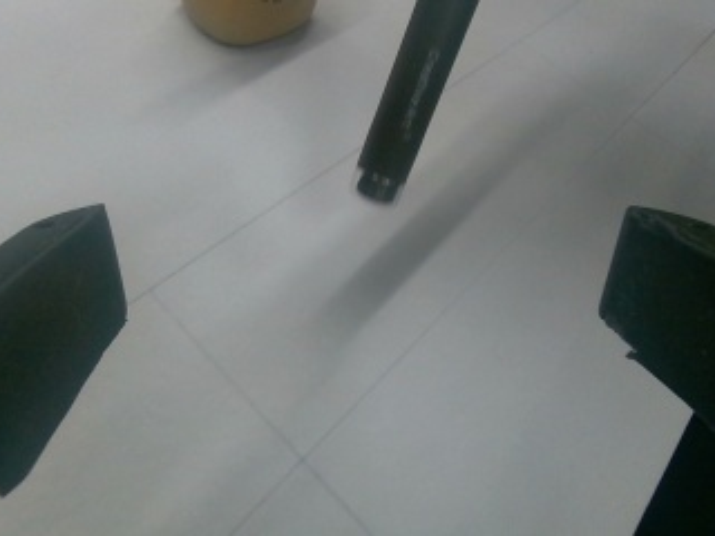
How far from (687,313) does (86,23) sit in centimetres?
31.8

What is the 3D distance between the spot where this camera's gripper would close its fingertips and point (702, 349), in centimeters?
6.4

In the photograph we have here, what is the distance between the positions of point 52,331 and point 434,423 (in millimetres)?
160

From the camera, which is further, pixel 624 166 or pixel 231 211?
pixel 624 166

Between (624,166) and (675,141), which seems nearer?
(624,166)

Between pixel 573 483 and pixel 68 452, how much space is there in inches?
7.52

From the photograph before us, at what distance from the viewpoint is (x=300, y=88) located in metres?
0.278

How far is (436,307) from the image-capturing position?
0.225m

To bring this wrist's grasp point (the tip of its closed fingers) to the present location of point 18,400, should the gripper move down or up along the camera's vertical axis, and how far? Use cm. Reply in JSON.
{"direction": "down", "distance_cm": 2.2}

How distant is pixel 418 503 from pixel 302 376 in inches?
2.53

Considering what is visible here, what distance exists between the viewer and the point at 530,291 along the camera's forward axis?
0.241 metres

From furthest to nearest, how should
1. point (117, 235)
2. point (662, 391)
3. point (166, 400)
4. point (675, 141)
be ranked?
1. point (675, 141)
2. point (662, 391)
3. point (117, 235)
4. point (166, 400)

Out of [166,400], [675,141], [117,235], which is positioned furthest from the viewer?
[675,141]

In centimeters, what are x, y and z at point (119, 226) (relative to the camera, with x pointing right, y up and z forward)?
(-10.6, 1.8, 21.0)

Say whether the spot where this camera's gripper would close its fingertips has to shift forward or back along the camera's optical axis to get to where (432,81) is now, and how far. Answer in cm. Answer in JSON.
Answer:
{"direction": "forward", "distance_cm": 2.5}

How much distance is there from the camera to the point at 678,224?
78 millimetres

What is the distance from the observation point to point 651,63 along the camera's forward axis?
14.57 inches

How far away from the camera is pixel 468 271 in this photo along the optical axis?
23.9 cm

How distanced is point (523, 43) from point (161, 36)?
0.244m

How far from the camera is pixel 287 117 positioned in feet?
0.869

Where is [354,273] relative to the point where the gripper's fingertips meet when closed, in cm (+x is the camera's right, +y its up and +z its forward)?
(-0.1, -0.7, 11.7)

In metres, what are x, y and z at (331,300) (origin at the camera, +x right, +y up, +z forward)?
(-0.012, -0.014, 0.215)

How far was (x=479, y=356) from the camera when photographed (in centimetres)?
21.7

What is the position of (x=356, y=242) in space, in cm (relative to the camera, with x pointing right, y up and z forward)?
(-0.1, 1.2, 23.3)

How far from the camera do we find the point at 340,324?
0.688ft

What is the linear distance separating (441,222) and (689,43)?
12.01 inches
